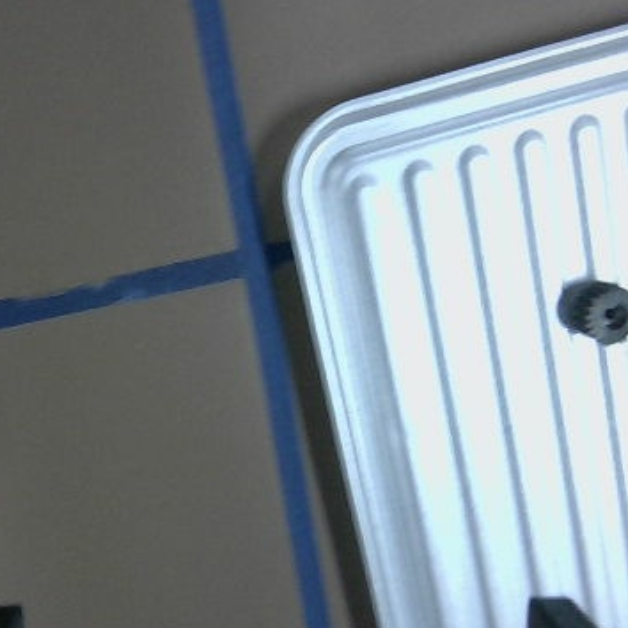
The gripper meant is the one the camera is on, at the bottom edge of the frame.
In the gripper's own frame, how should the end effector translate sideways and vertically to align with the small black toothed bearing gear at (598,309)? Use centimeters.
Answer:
right by 12.8 centimeters / up by 4.7 centimeters
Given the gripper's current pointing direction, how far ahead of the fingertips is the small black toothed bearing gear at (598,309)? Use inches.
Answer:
5.7 inches
